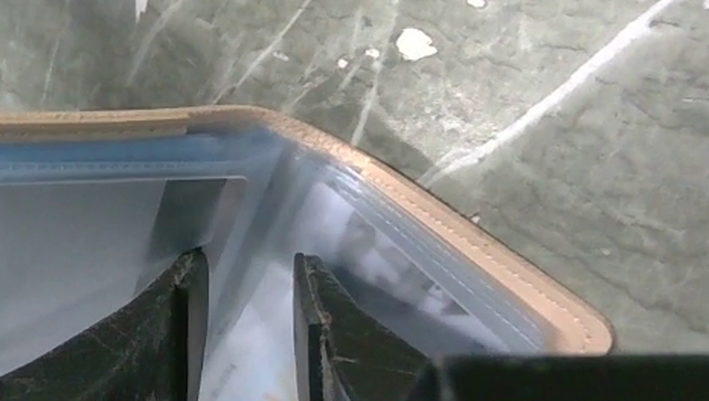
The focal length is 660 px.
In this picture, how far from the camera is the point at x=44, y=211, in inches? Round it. Looks like 5 in.
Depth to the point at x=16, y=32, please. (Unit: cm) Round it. The depth is 22 cm.
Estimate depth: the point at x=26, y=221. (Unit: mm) 117 mm.
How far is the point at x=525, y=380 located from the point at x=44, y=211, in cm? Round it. It comes to 11 cm.
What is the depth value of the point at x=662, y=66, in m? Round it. 0.11 m or so.
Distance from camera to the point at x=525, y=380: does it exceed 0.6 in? yes
